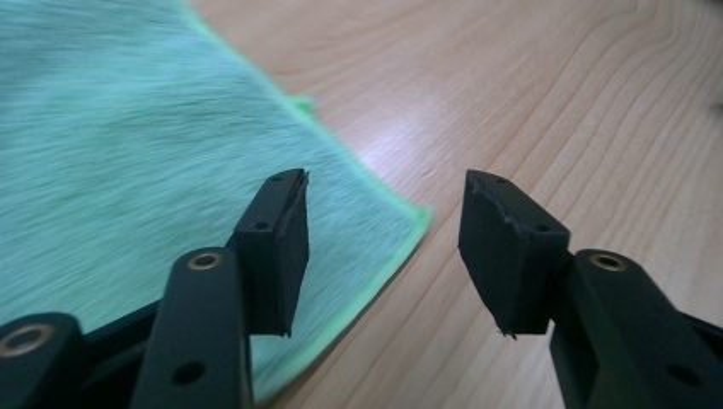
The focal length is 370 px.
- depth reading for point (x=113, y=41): 17.4 cm
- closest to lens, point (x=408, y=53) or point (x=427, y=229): point (x=427, y=229)
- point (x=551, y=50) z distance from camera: 20.8 cm
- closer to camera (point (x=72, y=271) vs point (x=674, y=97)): point (x=72, y=271)
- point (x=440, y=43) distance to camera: 19.8 cm
